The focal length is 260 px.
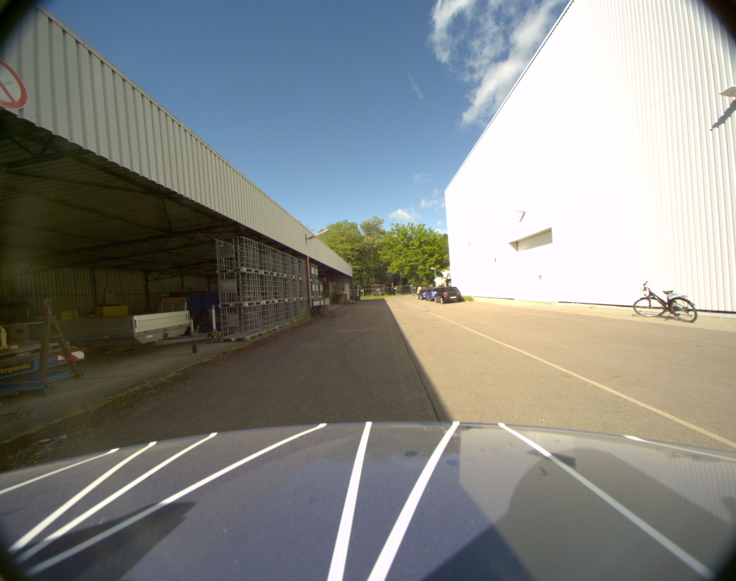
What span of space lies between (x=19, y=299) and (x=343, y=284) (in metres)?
32.8

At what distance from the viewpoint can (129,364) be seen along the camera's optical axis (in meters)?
6.89

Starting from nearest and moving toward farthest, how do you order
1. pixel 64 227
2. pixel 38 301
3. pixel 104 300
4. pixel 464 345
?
pixel 464 345
pixel 64 227
pixel 38 301
pixel 104 300

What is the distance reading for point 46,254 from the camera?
13077 mm

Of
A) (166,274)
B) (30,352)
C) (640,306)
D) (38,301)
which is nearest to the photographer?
(30,352)

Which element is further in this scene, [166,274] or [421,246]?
[421,246]

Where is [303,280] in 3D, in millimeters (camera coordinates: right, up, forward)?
(-3902, 763, 15249)

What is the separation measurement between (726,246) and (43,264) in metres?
27.2

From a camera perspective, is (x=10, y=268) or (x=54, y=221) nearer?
(x=54, y=221)

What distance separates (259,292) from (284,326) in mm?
1925

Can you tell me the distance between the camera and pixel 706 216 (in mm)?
7731

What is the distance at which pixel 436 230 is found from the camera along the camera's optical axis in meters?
56.2

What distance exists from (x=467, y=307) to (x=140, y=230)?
1943 centimetres

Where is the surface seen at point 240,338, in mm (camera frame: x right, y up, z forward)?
(-4626, -1604, 9292)

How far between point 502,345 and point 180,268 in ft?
76.2

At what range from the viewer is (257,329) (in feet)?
35.2

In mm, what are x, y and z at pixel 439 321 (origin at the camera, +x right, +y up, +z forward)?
(3517, -1414, 12964)

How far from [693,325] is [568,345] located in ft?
12.0

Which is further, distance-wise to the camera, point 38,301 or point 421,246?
point 421,246

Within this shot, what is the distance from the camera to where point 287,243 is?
12674 mm

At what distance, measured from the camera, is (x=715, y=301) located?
7661mm

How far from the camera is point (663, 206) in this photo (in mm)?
8835

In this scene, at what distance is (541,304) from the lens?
15.8 m
